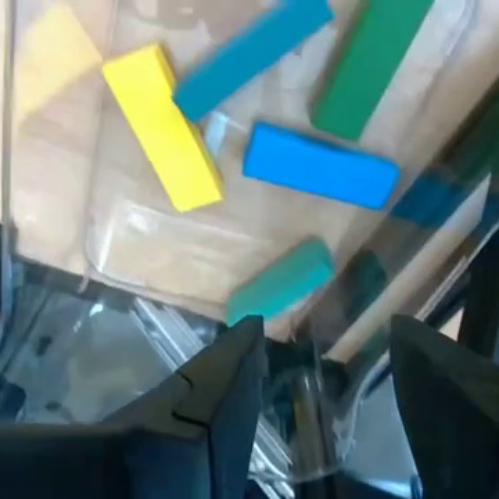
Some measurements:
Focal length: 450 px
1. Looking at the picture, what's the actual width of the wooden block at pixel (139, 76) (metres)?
Probably around 0.024 metres.
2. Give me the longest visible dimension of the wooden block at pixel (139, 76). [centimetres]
About 7.5 centimetres.
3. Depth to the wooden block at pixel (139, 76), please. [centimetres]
Approximately 19.2 centimetres.
